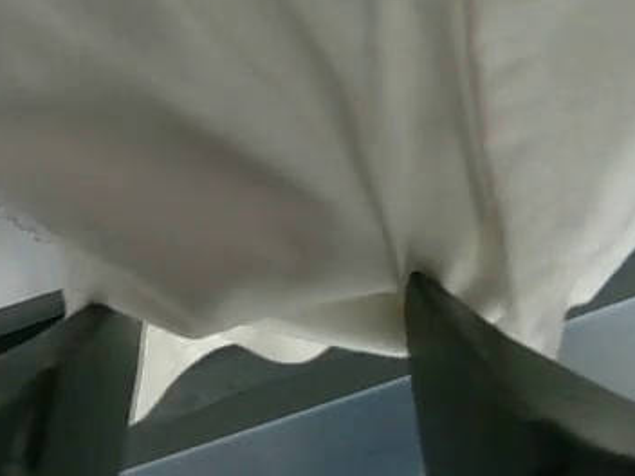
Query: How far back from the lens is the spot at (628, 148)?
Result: About 13 centimetres from the camera.
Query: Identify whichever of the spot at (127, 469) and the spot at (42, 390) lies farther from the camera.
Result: The spot at (127, 469), it's more distant.
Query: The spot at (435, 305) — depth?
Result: I'd say 12 centimetres.
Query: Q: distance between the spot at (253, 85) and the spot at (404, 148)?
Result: The distance is about 3 centimetres.
